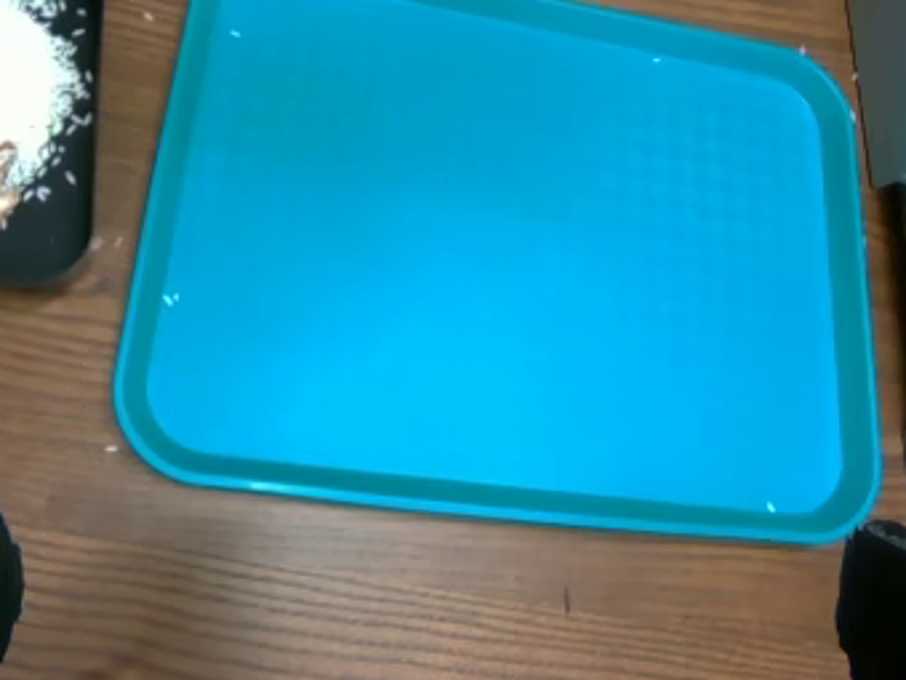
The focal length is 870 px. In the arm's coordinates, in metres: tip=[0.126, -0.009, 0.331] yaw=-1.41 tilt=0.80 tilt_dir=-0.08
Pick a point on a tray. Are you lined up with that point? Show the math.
Tray: at (502, 268)
Where the gripper would land if lowered vertically: (253, 534)
Gap right in the image ≈ 0.125 m
Gap up in the image ≈ 0.142 m
Image right, in the arm's axes = (cos(yaw), sin(yaw)) = (cos(-1.41), sin(-1.41)) = (0.160, -0.987)
Image up, in the arm's axes = (-sin(yaw), cos(yaw)) = (0.987, 0.160)
Move = gap right * image right + gap up * image up = 0.125 * (0.160, -0.987) + 0.142 * (0.987, 0.160) = (0.160, -0.101) m
Goal = tip + move = (0.126, -0.009) + (0.160, -0.101) = (0.286, -0.110) m
Length of the move = sqrt(0.160^2 + (-0.101)^2) = 0.189 m
Lined up (within 0.02 m)? 0.189 >= 0.02, so no
